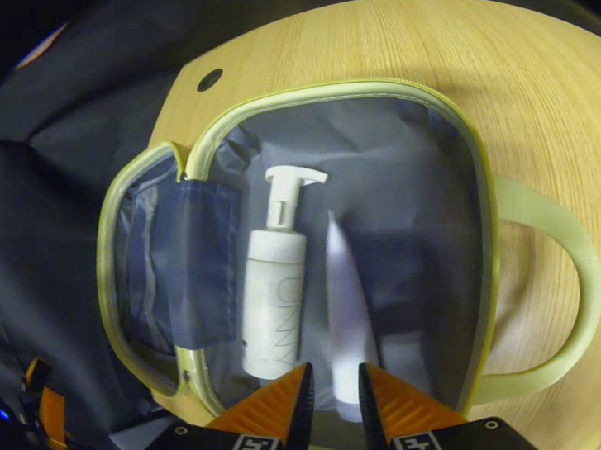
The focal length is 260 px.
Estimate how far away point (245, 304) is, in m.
0.187
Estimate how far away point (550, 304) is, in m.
0.147
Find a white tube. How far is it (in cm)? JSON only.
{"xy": [345, 312], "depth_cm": 16.8}
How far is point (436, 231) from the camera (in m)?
0.170
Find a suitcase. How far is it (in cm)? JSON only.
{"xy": [376, 94], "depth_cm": 14.4}
